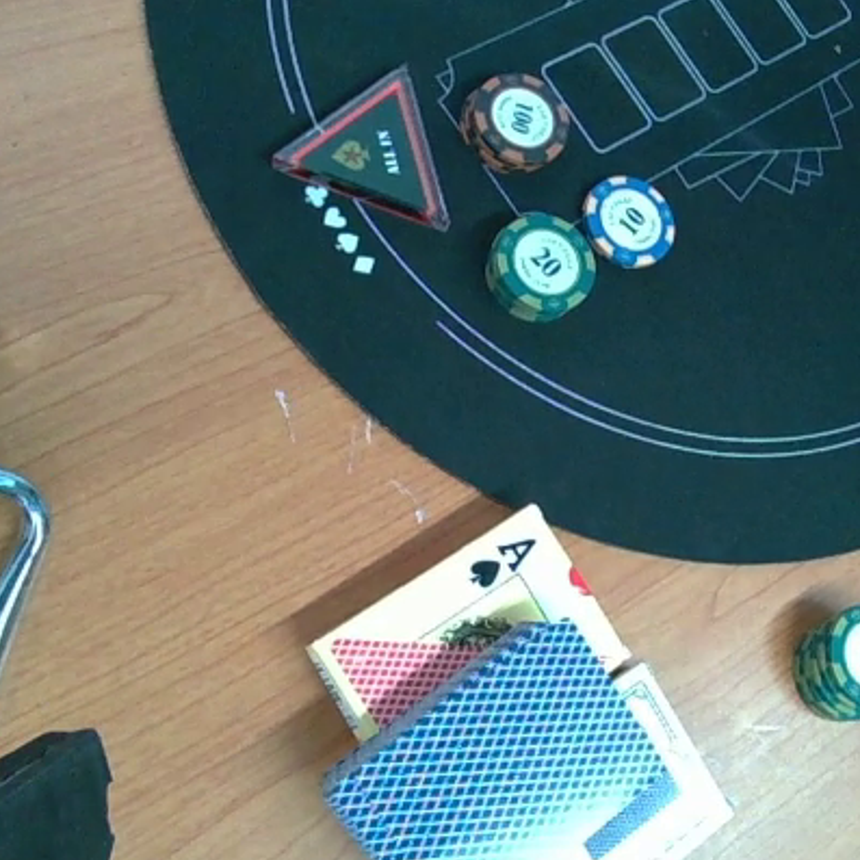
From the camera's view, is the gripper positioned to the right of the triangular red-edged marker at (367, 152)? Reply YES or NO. YES
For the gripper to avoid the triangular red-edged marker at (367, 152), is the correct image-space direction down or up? Down
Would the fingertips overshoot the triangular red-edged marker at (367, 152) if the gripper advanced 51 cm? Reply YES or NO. YES
